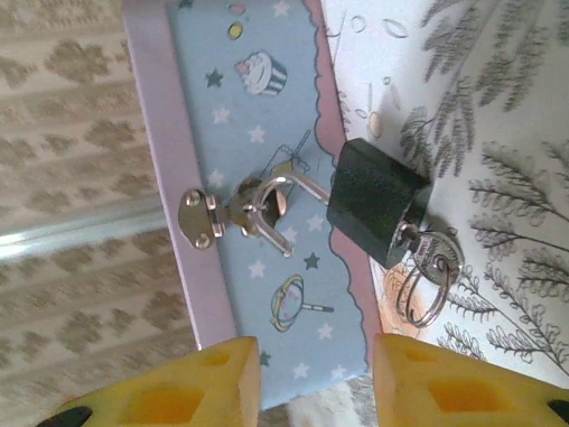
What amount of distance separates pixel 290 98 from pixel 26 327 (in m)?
0.759

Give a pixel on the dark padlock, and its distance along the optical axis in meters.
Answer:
(373,201), 0.126 meters

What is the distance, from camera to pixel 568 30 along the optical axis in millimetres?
68

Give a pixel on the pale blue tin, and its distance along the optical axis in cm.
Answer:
(252, 124), 16.6 cm

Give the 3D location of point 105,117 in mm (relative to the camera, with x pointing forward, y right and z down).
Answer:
(608, -245, -133)

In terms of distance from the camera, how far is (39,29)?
466mm

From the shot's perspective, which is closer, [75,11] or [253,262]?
[253,262]

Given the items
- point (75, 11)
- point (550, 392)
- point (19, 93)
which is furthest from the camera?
point (19, 93)

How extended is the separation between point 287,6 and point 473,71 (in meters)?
0.097

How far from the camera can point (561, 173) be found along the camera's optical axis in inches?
3.00

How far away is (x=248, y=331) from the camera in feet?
0.581

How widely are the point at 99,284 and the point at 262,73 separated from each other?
722 millimetres

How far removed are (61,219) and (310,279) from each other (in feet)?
2.434

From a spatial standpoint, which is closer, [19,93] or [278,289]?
[278,289]

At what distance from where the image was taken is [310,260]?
177 millimetres

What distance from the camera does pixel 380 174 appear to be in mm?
123

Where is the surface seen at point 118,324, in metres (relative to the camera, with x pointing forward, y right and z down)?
(0.763, -0.280, 0.186)

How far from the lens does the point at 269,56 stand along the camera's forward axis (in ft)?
0.542

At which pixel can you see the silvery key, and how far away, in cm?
[431,257], 12.6 cm

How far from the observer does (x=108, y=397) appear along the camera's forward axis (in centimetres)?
7.1
